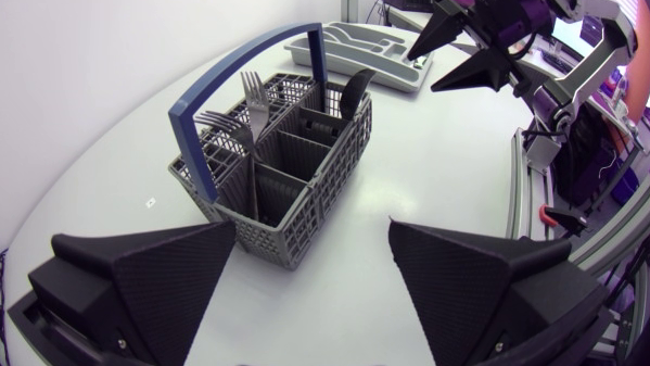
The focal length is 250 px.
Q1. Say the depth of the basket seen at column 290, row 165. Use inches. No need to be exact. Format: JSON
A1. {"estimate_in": 12}

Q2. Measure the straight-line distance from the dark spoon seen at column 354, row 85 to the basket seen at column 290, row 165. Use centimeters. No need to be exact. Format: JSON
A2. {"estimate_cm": 12}

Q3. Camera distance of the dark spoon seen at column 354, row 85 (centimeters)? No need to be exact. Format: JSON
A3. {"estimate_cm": 26}

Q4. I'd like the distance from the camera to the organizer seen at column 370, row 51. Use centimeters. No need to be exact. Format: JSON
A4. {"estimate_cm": 55}

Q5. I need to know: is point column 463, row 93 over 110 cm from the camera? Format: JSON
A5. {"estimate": false}

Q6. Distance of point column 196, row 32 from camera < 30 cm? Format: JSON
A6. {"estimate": false}

